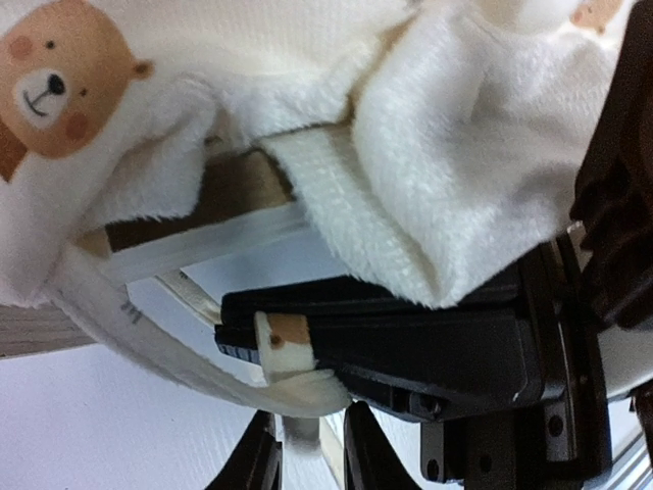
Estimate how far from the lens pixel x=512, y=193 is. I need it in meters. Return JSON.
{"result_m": 0.061}

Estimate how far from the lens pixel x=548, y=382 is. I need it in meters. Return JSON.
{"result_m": 0.059}

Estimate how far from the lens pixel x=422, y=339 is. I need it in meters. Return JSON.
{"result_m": 0.074}

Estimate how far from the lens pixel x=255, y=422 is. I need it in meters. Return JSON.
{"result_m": 0.079}

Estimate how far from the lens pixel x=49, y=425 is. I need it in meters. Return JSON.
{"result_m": 0.146}

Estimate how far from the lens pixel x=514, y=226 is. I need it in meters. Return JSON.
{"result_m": 0.062}

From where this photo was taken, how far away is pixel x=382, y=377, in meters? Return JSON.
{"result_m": 0.075}

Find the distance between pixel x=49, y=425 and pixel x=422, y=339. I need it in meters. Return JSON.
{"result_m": 0.219}

